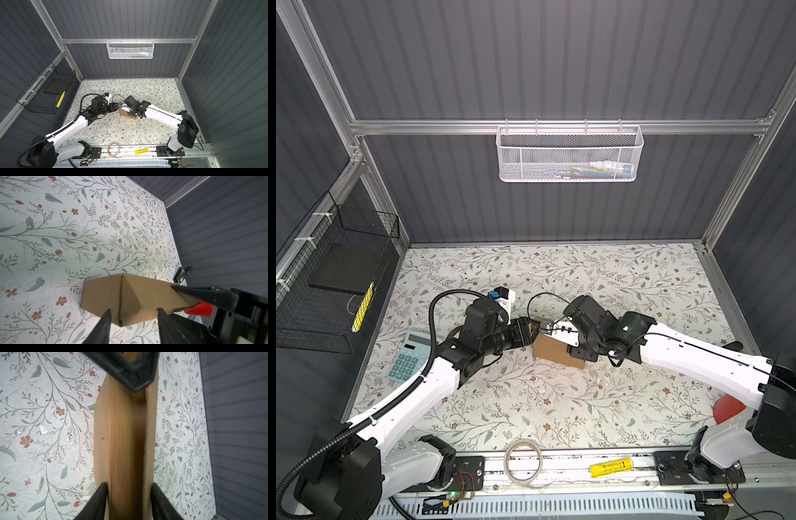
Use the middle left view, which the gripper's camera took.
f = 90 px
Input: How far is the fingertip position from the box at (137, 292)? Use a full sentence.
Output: Measured at the fingertips, my distance to the box at (137, 292) is 2.0 centimeters.
